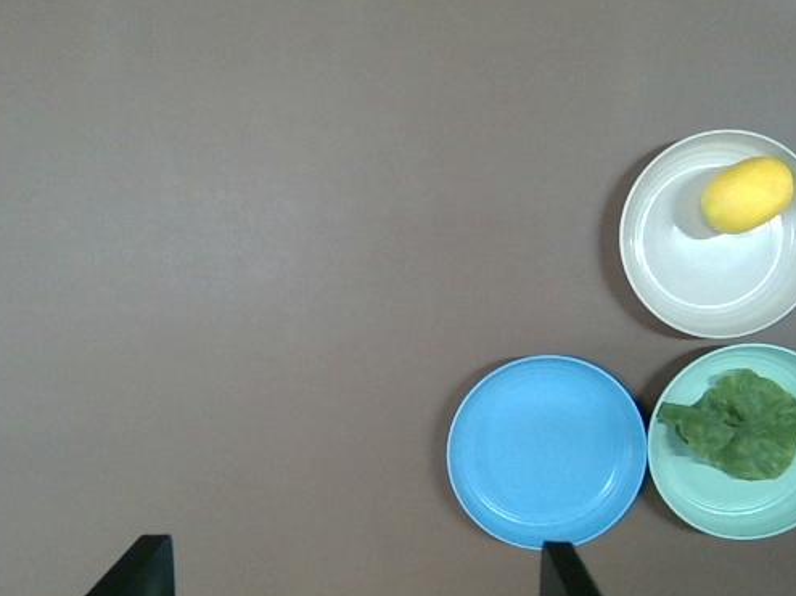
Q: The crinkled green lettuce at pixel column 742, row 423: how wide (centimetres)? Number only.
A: 11.3
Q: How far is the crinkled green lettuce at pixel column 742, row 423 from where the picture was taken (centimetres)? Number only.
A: 62.0
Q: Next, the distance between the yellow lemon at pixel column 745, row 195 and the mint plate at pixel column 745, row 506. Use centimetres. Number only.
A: 31.4
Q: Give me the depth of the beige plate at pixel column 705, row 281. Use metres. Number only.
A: 0.612
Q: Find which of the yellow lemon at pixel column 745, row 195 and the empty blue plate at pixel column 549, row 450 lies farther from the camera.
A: empty blue plate
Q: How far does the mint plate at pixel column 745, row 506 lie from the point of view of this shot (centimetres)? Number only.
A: 63.1
